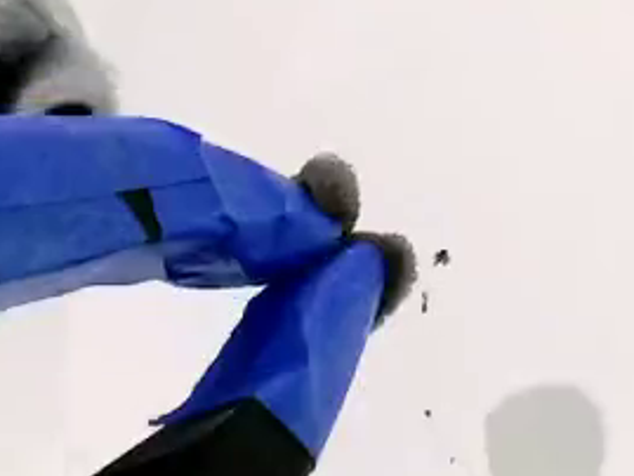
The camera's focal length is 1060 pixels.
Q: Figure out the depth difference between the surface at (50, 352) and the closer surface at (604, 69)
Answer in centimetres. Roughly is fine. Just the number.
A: 10
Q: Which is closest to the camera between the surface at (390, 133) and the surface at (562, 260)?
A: surface at (562, 260)
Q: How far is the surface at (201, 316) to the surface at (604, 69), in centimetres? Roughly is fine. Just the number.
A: 10
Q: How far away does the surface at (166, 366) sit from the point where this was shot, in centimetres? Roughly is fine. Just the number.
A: 24
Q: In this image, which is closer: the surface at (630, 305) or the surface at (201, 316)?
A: surface at (630, 305)
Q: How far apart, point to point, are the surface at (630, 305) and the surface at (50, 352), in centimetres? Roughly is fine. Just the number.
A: 17
